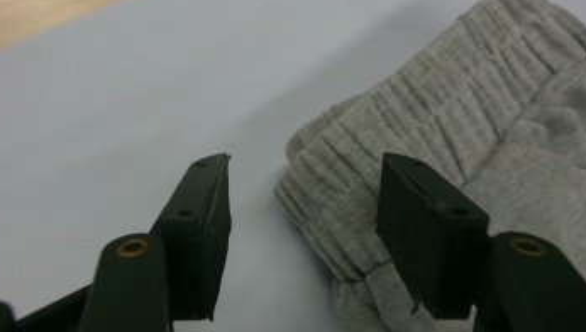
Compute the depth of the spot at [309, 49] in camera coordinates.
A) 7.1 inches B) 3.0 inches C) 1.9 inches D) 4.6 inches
A) 7.1 inches
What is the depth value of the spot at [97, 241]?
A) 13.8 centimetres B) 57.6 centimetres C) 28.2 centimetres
A) 13.8 centimetres
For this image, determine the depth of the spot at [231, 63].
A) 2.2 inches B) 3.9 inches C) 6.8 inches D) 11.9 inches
C) 6.8 inches
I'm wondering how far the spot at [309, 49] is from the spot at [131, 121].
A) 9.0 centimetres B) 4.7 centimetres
A) 9.0 centimetres
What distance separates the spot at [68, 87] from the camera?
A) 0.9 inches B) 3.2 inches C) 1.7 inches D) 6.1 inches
D) 6.1 inches
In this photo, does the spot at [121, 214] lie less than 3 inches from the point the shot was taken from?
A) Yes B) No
B) No
